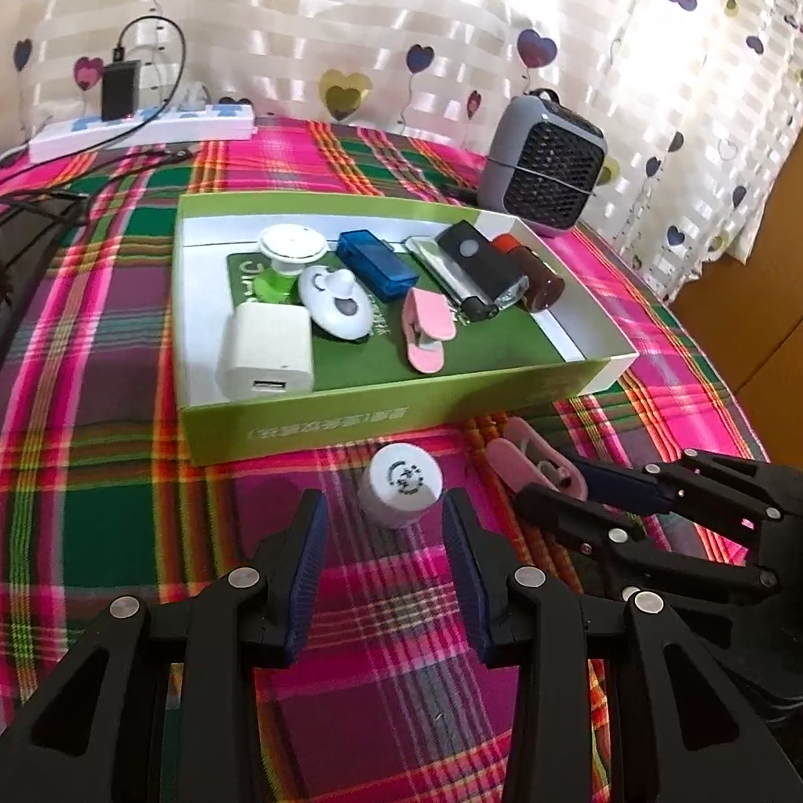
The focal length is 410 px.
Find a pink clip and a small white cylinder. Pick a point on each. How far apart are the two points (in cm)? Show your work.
Pink clip: pixel (427, 337), depth ≈ 18.5 cm
Small white cylinder: pixel (399, 485), depth ≈ 13.4 cm
Gap in the image plane ≈ 5.9 cm
Depth gap = 18.5 − 13.4 = 5.1 cm
Total distance = √(gap in the image plane² + depth gap²) = √(5.9² + 5.1²) = 7.8 cm
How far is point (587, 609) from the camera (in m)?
0.068
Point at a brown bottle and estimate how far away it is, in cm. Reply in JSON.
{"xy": [540, 275], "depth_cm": 23.7}
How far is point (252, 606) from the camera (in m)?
0.071
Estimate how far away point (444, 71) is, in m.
0.411
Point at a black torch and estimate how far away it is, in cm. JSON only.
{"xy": [478, 265], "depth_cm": 24.3}
